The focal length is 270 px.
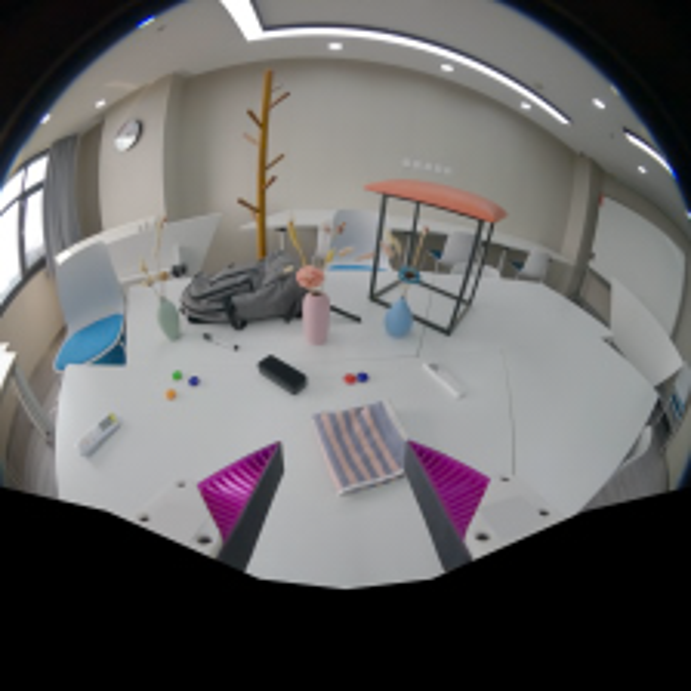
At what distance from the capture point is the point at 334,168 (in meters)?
2.294

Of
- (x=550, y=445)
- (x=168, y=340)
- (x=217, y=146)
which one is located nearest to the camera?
(x=550, y=445)

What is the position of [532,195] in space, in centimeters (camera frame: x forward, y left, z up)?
(251.2, -248.8, 198.6)

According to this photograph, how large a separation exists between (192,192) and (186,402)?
264.3cm

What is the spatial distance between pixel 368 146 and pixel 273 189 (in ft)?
3.511

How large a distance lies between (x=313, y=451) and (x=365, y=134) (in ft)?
9.212

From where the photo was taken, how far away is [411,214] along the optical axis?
2675 millimetres

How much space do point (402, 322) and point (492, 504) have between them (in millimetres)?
760

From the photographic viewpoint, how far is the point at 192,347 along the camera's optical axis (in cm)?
73.9

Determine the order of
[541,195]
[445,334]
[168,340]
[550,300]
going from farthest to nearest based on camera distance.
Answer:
[541,195], [550,300], [445,334], [168,340]

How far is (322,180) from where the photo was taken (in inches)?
93.20

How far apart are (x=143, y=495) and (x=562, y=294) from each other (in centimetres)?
506.6

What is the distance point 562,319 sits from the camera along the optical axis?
1153 mm

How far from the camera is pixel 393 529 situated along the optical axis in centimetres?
38.4

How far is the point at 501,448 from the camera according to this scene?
521mm

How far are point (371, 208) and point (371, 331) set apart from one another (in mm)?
2244

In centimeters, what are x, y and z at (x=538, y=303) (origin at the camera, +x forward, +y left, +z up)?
(125.3, -110.9, 23.4)

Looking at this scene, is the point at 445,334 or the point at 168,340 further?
the point at 445,334

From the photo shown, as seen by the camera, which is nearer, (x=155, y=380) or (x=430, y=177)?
(x=155, y=380)

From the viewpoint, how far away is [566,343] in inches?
36.85

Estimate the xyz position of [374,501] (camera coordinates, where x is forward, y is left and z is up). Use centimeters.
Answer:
(43.0, -5.2, -28.4)

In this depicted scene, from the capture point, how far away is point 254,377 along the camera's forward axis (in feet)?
2.174

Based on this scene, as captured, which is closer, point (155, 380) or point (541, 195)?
point (155, 380)
